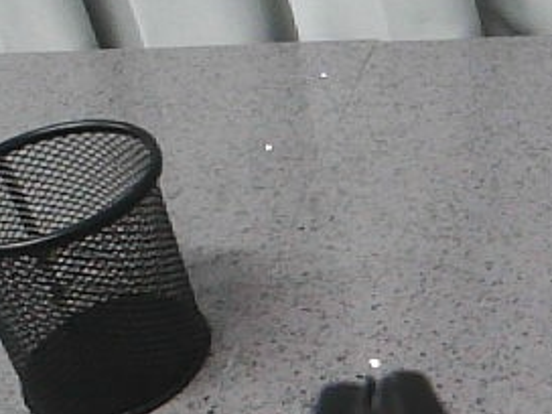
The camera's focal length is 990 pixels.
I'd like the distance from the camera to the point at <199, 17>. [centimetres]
70.6 centimetres.
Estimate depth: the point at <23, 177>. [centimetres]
43.3 centimetres.
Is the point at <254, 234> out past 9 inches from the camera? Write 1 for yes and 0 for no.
1
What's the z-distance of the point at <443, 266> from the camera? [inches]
17.7 inches.
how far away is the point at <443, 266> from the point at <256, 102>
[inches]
8.4 inches.
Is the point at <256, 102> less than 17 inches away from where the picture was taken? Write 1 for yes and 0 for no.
0
